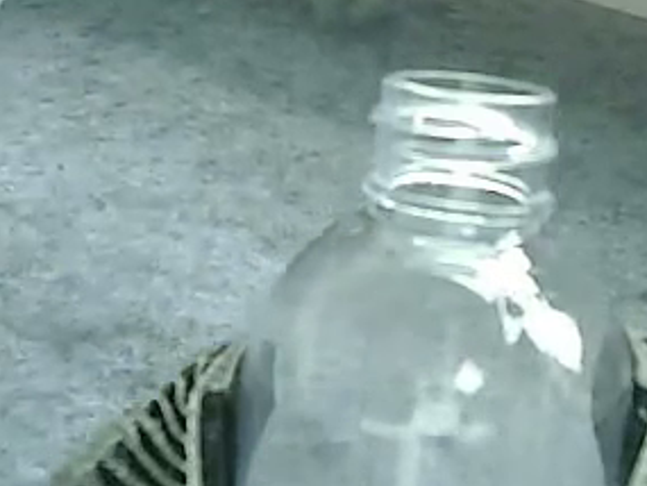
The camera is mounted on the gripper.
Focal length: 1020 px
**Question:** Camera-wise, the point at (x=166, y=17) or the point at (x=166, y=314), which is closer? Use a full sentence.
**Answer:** Measured from the camera, the closer of the point at (x=166, y=17) and the point at (x=166, y=314) is the point at (x=166, y=314).

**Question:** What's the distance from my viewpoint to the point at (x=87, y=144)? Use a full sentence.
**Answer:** The picture puts the point at (x=87, y=144) at a depth of 36.6 cm.

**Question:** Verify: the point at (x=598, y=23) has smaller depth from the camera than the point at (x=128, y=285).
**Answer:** Nope

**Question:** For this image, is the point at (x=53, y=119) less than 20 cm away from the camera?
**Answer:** Nope

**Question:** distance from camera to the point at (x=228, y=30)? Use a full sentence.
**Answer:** In camera coordinates, the point at (x=228, y=30) has a depth of 43.7 cm.

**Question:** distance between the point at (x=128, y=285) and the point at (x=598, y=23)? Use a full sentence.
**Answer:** The point at (x=128, y=285) and the point at (x=598, y=23) sit about 25.9 cm from each other.

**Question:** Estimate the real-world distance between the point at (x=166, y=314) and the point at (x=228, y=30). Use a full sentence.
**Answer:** A straight line from the point at (x=166, y=314) to the point at (x=228, y=30) would be 17.4 cm long.

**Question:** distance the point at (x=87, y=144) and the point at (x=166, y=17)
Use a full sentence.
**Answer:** The point at (x=87, y=144) and the point at (x=166, y=17) are 10.0 cm apart.

